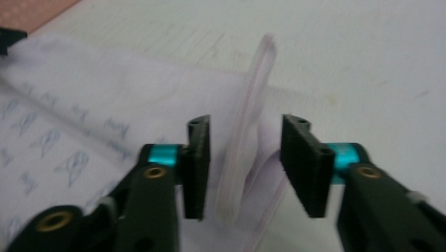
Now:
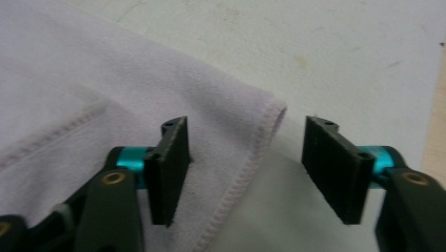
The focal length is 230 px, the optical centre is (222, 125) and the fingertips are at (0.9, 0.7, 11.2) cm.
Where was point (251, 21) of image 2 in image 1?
[286, 69]
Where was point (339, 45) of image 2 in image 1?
[366, 81]
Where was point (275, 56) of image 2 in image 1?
[307, 96]
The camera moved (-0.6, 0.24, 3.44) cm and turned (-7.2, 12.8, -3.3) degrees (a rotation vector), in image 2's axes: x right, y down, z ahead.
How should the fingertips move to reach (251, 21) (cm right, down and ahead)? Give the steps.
In image 1: (286, 69)
Lens distortion: small
Corrected for the turn = (286, 69) rotated by (7.2, -12.8, 3.3) degrees = (238, 42)
Shift in y = 42 - 21 = 21 px
Pixels from centre = 42 - 125 = -83 px
Depth = (focal length · move down - pixels from centre · move ahead) / shift = (230 · 0.24 - (-83) · 3.44) / 21 = (55.2 - (-285.52)) / 21 = 340.72 / 21 = 16.2 cm
Right of the camera = (x - centre x) · depth / focal length = (251 - 222) · 16.2 / 230 = 2.0 cm
Down from the camera = (y - centre y) · depth / focal length = (21 - 125) · 16.2 / 230 = -7.3 cm
From the fingertips = (right, down, depth) - fingertips = (2.0, -7.3, 16.2) - (0.9, 0.7, 11.2) = (1.1, -8.0, 5.0) cm
Between the fingers? no
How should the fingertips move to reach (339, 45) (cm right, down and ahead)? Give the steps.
In image 1: (366, 81)
Lens distortion: small
Corrected for the turn = (366, 81) rotated by (7.2, -12.8, 3.3) degrees = (308, 63)
Shift in x = 308 - 339 = -31 px
Pixels from centre = 308 - 222 = 86 px
Depth = (focal length · move right - pixels from centre · move ahead) / shift = (230 · (-0.6) - 86 · 3.44) / (-31) = (-138 - 295.84) / (-31) = -433.84 / (-31) = 14.0 cm
Right of the camera = (x - centre x) · depth / focal length = (339 - 222) · 14.0 / 230 = 7.1 cm
Down from the camera = (y - centre y) · depth / focal length = (45 - 125) · 14.0 / 230 = -4.9 cm
From the fingertips = (right, down, depth) - fingertips = (7.1, -4.9, 14.0) - (0.9, 0.7, 11.2) = (6.2, -5.6, 2.8) cm
Between the fingers? no
